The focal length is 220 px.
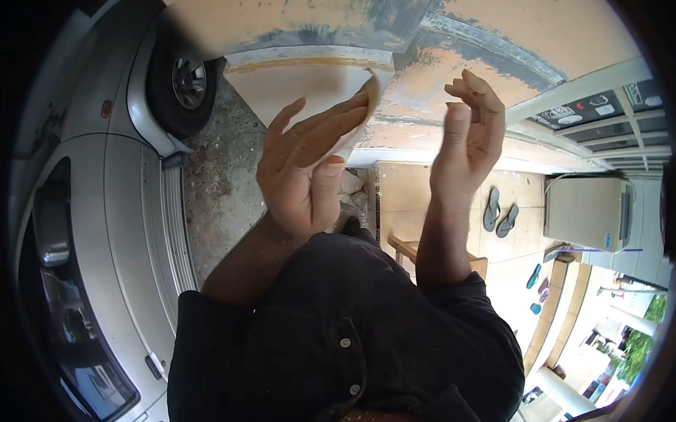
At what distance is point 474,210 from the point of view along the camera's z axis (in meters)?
1.215

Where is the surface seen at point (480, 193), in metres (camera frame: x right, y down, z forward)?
(0.943, -0.115, 1.233)

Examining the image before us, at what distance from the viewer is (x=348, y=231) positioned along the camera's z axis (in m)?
1.401

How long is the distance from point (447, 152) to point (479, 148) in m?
0.039

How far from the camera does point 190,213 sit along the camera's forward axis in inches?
52.81

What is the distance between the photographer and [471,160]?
17.6 cm

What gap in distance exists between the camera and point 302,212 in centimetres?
17.3

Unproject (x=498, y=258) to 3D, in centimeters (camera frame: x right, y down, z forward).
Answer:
(116.7, 35.0, 125.3)

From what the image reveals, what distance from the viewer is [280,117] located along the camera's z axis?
7.17 inches

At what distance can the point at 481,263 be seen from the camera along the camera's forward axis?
2.352 ft

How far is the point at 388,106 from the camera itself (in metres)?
0.407

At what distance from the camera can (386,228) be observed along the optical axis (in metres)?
1.208

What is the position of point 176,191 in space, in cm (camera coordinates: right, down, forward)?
(-93.9, -11.0, 101.3)
